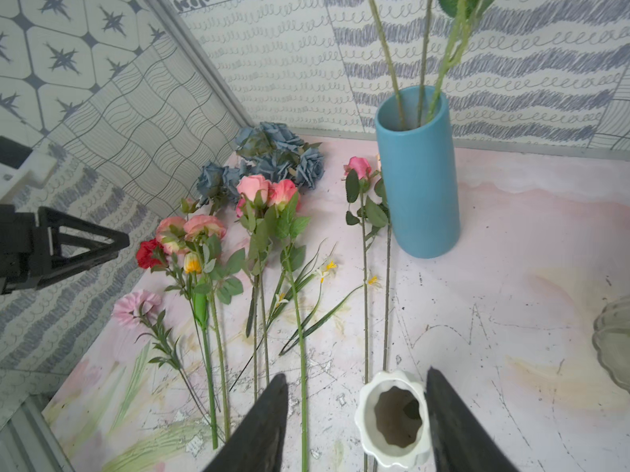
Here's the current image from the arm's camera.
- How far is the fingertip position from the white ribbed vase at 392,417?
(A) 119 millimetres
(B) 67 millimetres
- A
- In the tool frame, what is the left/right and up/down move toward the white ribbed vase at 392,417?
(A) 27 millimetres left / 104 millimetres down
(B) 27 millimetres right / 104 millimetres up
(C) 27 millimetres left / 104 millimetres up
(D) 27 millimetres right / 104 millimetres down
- D
